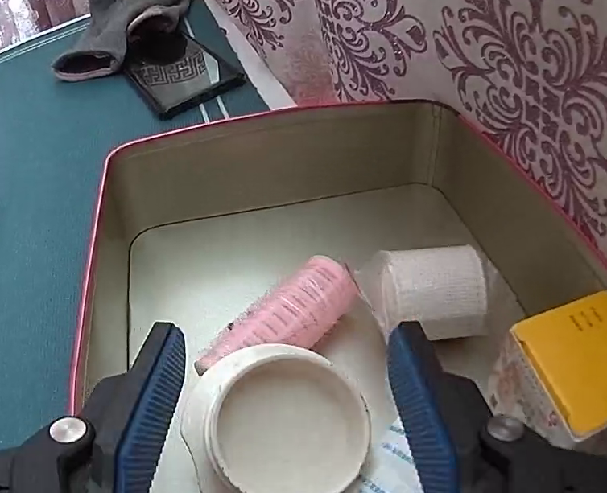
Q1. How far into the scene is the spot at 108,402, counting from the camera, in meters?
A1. 0.09 meters

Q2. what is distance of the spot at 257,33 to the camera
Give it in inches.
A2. 14 inches

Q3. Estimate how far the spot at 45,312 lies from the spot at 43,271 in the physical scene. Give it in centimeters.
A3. 3 centimeters

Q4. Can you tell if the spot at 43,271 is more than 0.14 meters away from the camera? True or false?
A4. true

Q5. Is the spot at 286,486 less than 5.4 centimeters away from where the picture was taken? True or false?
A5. false

